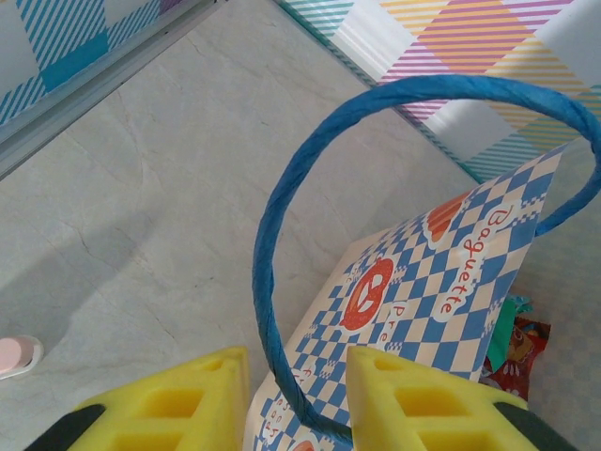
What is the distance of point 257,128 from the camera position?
0.418 m

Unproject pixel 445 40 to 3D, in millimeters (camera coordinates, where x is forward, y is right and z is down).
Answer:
(436, 179, -222)

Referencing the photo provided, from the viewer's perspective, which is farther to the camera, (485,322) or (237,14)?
(237,14)

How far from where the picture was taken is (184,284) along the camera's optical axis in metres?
0.338

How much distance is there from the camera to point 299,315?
14.59 inches

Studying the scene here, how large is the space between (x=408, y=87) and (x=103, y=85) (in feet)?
1.307

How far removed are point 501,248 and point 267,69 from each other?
380 mm

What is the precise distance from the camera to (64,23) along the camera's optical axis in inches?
13.38

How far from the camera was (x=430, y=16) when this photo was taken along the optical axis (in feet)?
1.391

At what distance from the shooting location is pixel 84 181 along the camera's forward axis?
0.331 m

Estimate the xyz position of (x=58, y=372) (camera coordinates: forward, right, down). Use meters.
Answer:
(0.283, -0.183, 0.113)

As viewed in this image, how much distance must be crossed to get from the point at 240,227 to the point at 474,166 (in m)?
0.374

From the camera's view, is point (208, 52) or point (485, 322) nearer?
point (485, 322)

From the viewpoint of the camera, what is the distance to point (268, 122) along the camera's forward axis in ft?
1.394

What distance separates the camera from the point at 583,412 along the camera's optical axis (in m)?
0.285

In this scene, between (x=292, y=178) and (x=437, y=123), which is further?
(x=437, y=123)

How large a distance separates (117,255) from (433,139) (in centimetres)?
44.7
